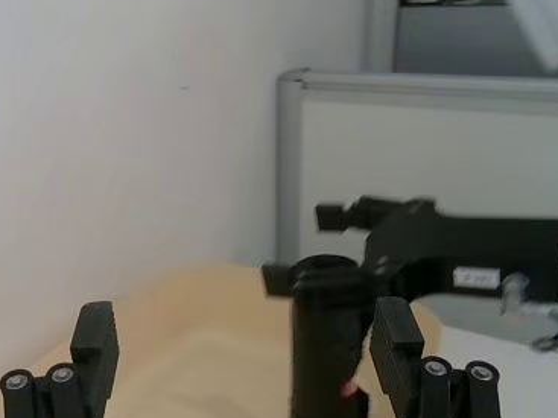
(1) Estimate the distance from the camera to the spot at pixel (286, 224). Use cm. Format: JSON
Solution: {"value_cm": 76.5}
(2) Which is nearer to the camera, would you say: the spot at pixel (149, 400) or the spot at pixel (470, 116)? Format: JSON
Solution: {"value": "spot at pixel (149, 400)"}
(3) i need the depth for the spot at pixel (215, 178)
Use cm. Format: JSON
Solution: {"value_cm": 63.2}
